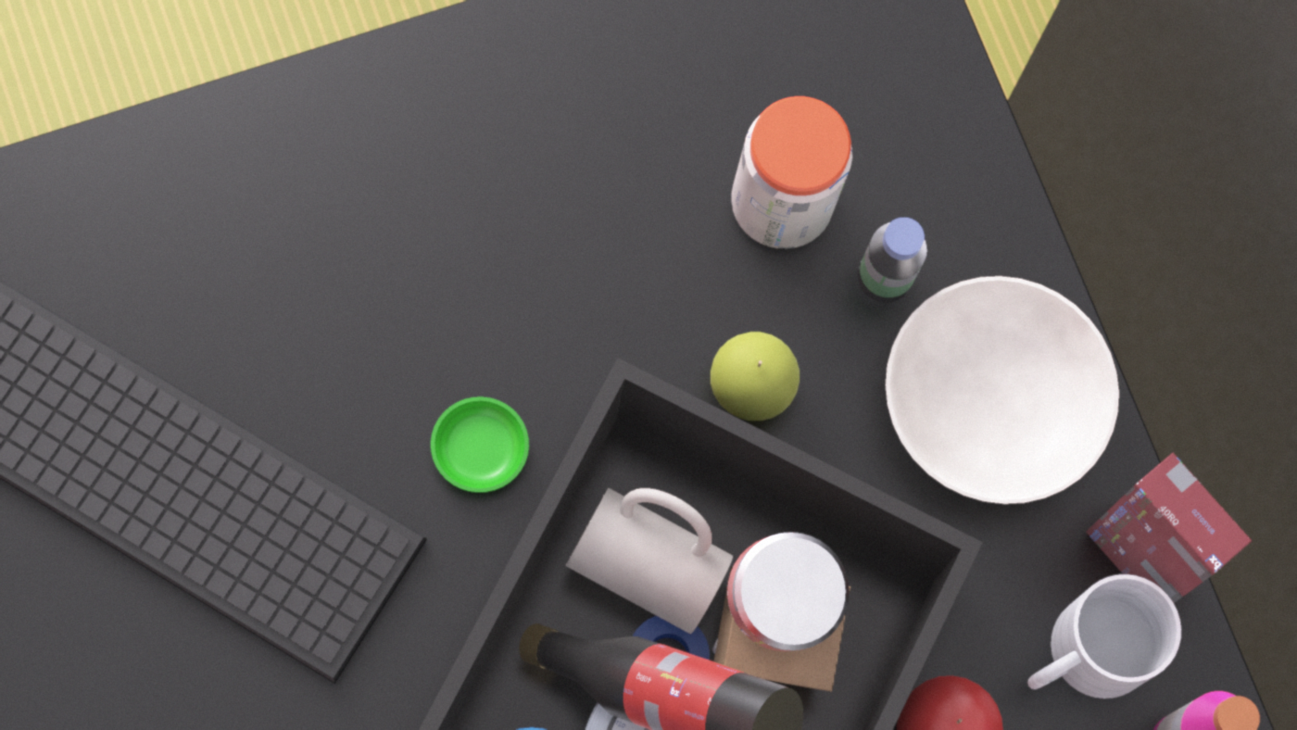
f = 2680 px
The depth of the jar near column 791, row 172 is 2.0 m.
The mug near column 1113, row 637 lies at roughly 2.1 m from the camera.
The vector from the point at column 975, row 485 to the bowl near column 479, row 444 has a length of 0.4 m.
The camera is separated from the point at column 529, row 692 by 2.0 m.
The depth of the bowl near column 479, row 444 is 2.1 m.
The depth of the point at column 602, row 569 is 2.0 m.
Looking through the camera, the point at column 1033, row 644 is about 2.1 m away.
